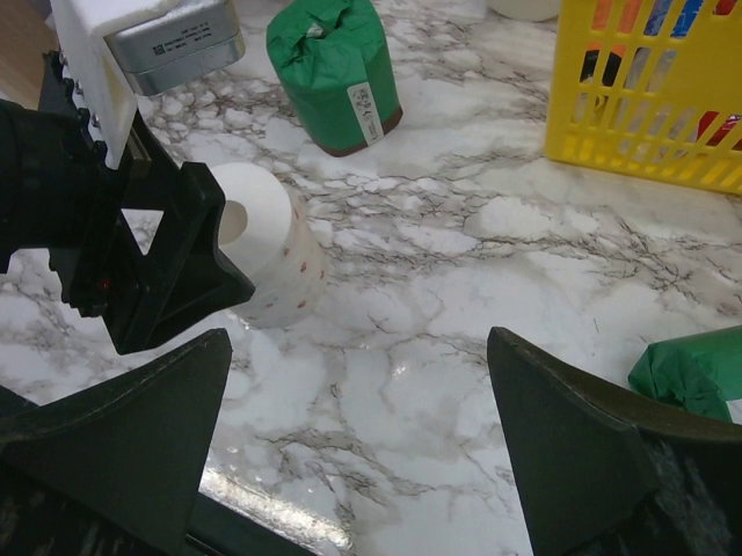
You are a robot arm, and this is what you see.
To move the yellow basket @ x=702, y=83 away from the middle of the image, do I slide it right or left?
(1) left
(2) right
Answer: 2
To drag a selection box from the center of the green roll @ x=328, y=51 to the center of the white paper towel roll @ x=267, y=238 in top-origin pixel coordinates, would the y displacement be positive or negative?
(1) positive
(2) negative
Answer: 1
